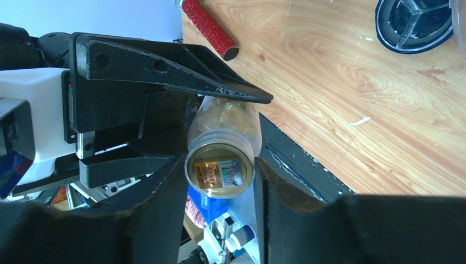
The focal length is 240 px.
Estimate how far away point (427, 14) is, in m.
0.22
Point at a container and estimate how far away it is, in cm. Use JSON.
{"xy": [223, 135], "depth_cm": 13.1}
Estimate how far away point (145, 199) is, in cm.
7.9
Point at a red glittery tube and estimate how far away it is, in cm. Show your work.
Position in the image: (216, 36)
Edge pixels: (202, 34), (216, 22)
Span in the image = sqrt((216 - 202)**2 + (34 - 22)**2) = 18 px
Actual span ~ 3.8 cm
Distance from the camera = focal length * actual span / span in the image = 240 * 3.8 / 18 = 50.7 cm
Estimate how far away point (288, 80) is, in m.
0.41
